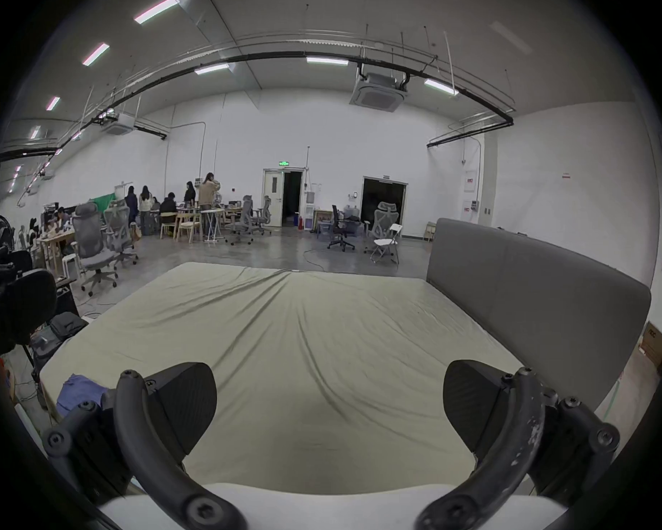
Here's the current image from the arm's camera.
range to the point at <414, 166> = 6494 millimeters
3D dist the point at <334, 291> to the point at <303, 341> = 504 millimeters
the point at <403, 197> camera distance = 6855 millimeters
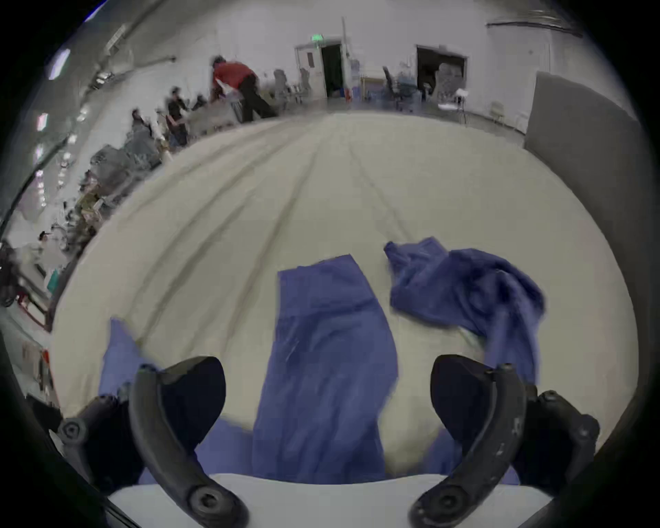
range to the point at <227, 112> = 3081 millimeters
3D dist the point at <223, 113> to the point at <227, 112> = 100 millimeters
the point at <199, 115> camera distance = 3124 millimeters
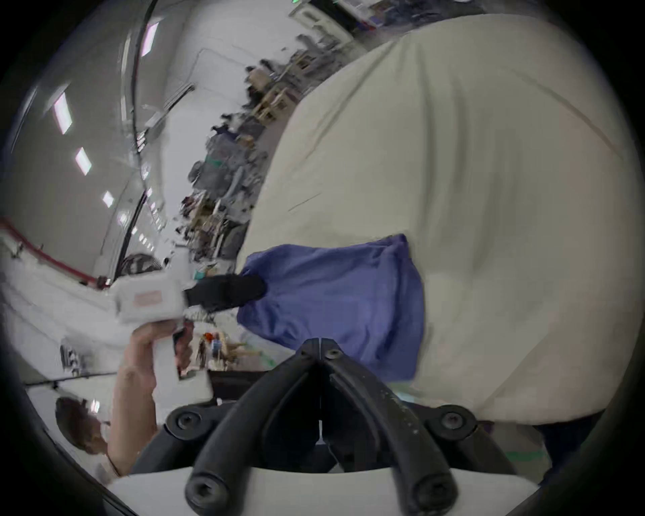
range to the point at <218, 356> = 1160 millimeters
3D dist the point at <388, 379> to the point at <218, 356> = 1409 millimeters
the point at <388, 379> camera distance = 206 millimeters
